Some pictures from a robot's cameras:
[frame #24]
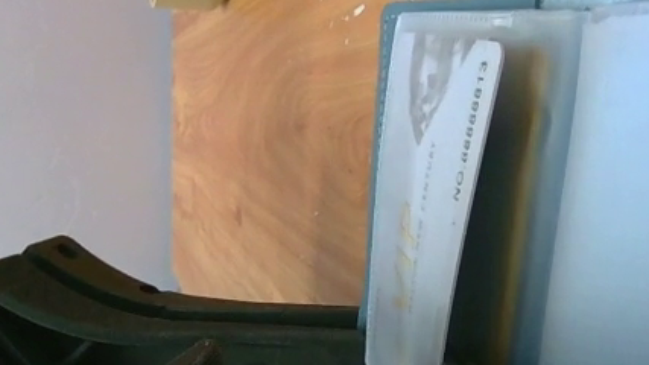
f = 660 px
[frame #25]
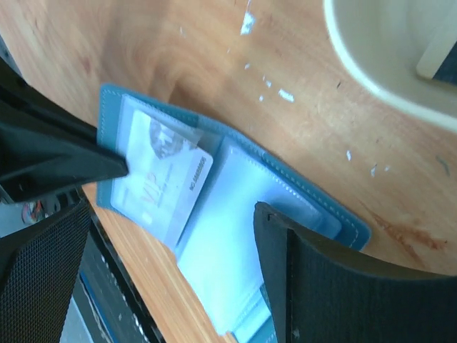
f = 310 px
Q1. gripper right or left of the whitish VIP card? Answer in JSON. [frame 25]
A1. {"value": "right"}

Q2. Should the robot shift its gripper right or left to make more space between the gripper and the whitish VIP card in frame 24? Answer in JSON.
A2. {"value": "left"}

